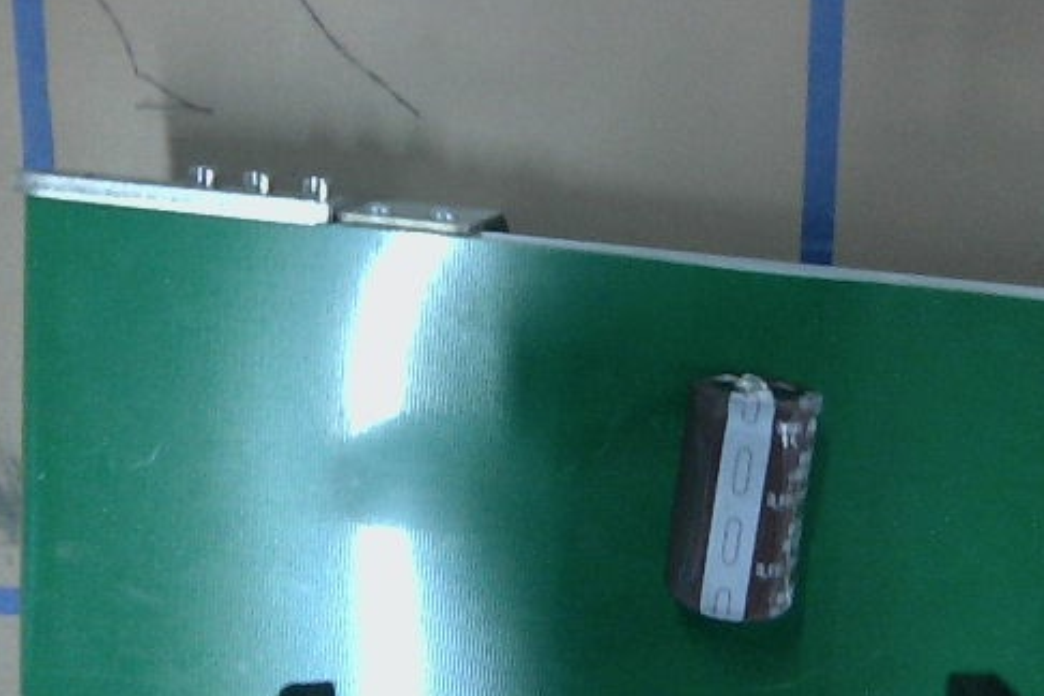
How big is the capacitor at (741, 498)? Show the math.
True span ≈ 5.9 cm
Edge pixels: (724, 620), (759, 376)
Apparent span = √((759 − 724)² + (620 − 376)²) = 246 px
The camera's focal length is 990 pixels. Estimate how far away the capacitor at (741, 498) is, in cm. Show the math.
Distance from the camera = focal length × true span ÷ apparent span = 990 × 5.9 ÷ 246 = 23.7 cm
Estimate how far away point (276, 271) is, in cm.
24.5
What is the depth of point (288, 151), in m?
0.31
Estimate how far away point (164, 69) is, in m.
0.31
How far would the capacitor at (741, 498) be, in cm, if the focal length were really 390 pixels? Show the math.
Distance from the camera = focal length × true span ÷ apparent span = 390 × 5.9 ÷ 246 = 9.4 cm
